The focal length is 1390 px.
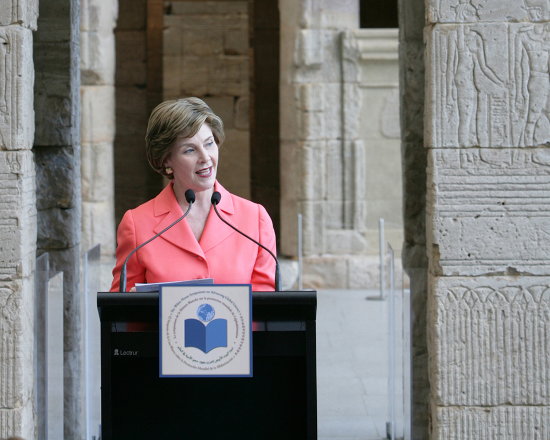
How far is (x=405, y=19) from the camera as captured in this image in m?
7.08

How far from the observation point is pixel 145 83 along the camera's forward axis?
1917 cm

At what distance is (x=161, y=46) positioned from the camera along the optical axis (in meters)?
18.9

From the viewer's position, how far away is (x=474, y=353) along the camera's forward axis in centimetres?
610

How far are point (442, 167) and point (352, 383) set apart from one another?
4.77m

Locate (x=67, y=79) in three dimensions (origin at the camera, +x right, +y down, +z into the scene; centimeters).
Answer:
(-110, -74, 740)

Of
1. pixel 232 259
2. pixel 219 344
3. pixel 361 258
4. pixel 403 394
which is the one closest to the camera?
pixel 219 344

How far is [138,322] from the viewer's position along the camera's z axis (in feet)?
14.9

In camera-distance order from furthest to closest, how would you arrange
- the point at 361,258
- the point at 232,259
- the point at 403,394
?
the point at 361,258 > the point at 403,394 > the point at 232,259

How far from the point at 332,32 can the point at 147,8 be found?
11.3 ft

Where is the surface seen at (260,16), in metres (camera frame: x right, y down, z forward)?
(-0.19, -2.71, 18.58)

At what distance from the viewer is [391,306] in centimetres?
778

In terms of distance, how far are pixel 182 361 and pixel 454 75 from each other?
219 centimetres

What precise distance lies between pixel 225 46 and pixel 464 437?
1258 centimetres

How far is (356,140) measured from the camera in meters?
16.8

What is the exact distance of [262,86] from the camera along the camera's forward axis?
1881cm

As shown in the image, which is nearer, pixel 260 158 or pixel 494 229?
pixel 494 229

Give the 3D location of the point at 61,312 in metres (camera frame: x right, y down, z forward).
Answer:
(-1.11, 0.48, 7.23)

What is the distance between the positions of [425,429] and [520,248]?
4.71 ft

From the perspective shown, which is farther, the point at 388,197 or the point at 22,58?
the point at 388,197

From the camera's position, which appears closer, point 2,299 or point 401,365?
point 2,299

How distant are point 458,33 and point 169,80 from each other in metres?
12.3

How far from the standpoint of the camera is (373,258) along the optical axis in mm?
16703
